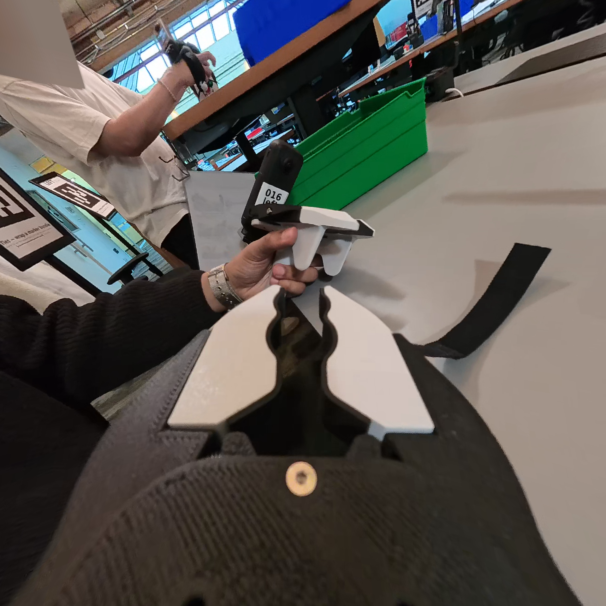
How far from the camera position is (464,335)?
0.18m

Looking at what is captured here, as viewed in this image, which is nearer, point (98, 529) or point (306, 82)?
point (98, 529)

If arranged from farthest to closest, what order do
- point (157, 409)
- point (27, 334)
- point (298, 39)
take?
point (298, 39) → point (27, 334) → point (157, 409)

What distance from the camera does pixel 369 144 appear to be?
0.40 m

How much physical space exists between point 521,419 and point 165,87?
37.71 inches

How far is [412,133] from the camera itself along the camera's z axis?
0.42 m

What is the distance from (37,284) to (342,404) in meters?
1.29

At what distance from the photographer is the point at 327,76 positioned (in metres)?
0.85

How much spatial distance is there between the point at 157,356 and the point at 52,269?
48.30 inches

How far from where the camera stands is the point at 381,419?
66 millimetres

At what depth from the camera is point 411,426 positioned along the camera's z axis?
6.5 centimetres

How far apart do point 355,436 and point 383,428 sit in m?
0.01

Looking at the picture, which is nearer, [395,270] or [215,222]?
[395,270]

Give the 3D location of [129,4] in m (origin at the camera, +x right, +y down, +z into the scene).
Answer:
(-2.743, -4.719, 4.021)

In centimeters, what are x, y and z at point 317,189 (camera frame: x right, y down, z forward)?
(2.4, -18.6, 41.6)

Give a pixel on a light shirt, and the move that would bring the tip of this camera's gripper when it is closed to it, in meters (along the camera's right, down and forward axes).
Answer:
(82, 131), offset (-0.602, -0.461, 0.548)

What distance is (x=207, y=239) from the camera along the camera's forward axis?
2.537 feet

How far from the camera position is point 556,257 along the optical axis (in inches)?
7.43
